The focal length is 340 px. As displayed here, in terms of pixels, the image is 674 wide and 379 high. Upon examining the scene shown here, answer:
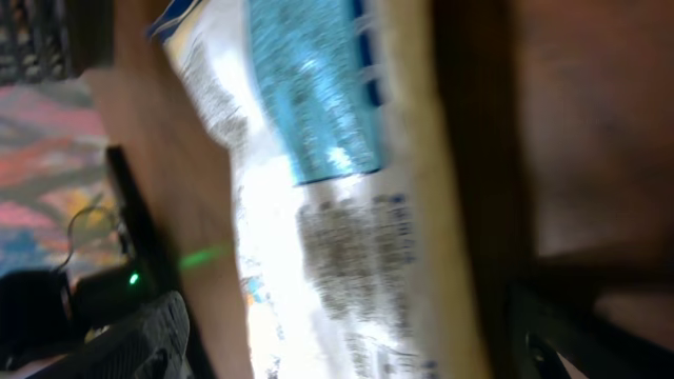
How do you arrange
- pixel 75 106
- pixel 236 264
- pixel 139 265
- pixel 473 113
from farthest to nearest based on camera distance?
pixel 75 106, pixel 139 265, pixel 236 264, pixel 473 113

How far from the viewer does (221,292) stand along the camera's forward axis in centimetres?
28.8

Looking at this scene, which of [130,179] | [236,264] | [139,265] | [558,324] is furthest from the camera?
[130,179]

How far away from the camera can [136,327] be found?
71 millimetres

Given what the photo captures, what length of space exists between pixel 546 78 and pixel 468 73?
0.020 m

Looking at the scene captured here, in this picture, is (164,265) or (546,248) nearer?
(546,248)

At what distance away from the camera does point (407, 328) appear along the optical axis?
0.090m

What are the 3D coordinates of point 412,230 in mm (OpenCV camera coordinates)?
(19, 10, 85)

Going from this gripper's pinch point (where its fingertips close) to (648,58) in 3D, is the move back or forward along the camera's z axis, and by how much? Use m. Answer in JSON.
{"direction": "back", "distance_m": 0.026}

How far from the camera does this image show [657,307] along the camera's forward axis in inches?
2.97

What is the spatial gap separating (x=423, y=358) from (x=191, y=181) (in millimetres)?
249

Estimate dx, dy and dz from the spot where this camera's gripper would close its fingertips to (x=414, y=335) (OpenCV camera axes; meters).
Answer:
(0.021, 0.004, -0.005)

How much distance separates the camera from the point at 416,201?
83mm

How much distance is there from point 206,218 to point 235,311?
0.078 m

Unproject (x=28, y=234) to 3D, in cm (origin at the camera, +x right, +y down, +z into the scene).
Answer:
(-87.1, 13.2, 96.6)

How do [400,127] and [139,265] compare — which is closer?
[400,127]

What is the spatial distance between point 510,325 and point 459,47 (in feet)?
0.248

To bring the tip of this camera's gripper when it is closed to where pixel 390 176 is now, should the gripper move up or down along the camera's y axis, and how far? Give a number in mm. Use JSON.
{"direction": "up", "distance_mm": 38}

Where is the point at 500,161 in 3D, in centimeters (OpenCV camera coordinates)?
(4.6, -0.7, 9.4)

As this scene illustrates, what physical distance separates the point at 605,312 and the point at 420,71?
0.243 feet

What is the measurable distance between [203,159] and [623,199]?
0.243 m

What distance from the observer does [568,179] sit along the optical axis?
83 mm

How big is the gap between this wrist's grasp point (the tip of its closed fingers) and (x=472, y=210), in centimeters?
5.1

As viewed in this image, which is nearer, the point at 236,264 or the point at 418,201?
the point at 418,201

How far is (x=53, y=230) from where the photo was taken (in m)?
0.997

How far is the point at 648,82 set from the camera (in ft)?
0.227

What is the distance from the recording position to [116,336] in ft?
0.225
